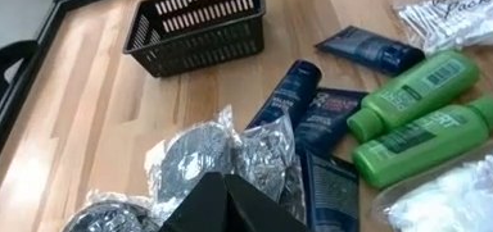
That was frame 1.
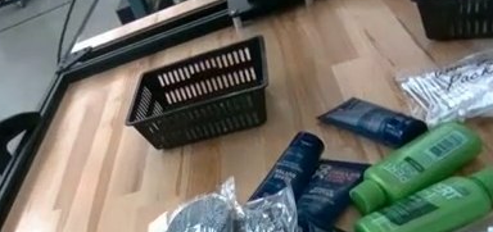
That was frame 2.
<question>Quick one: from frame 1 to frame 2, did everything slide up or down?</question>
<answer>Down.</answer>
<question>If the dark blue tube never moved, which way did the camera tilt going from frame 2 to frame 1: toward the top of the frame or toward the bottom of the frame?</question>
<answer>Toward the bottom of the frame.</answer>
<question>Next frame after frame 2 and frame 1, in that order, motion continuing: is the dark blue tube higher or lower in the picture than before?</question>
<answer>Higher.</answer>
